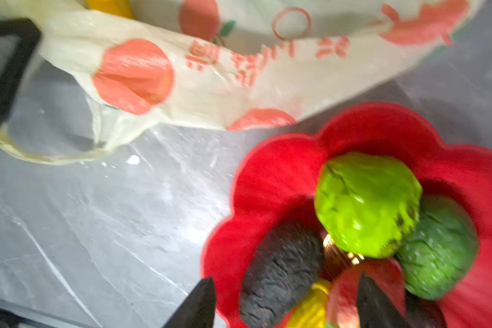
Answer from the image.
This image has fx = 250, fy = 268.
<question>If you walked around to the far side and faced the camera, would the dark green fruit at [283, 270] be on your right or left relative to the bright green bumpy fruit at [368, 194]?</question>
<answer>right</answer>
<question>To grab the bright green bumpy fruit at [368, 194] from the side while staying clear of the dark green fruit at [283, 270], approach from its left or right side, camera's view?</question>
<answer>right</answer>
